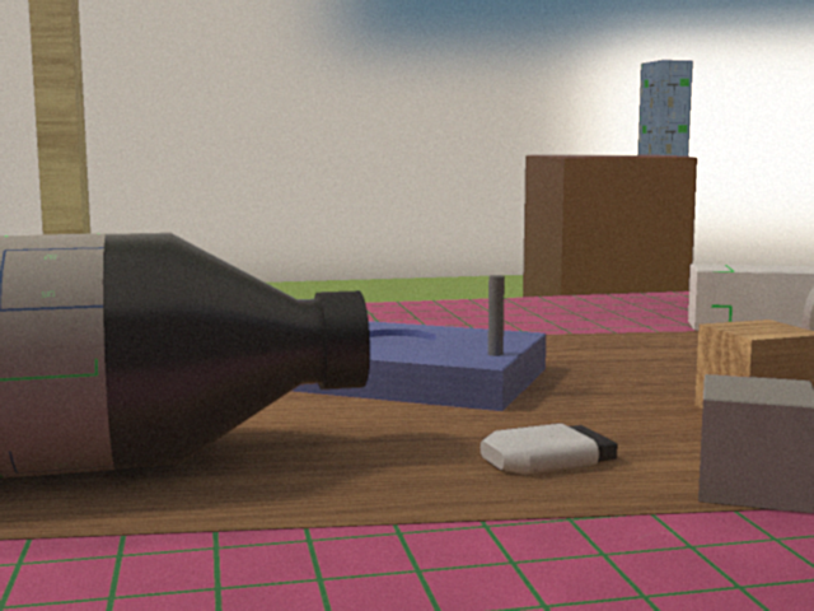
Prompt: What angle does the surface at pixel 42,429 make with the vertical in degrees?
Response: 22

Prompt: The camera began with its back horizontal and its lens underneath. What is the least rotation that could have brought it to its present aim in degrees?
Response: 80

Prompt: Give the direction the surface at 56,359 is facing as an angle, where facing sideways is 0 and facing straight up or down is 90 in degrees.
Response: 10

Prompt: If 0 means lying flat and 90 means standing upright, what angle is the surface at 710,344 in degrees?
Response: 90

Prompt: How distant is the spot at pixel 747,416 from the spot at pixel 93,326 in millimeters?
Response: 170

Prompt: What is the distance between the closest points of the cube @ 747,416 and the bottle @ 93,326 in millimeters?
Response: 94

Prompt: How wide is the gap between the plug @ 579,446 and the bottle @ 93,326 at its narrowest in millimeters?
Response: 38

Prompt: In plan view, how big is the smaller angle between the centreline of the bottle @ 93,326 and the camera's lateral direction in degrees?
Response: 14

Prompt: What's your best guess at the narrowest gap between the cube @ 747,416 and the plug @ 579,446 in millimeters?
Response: 23

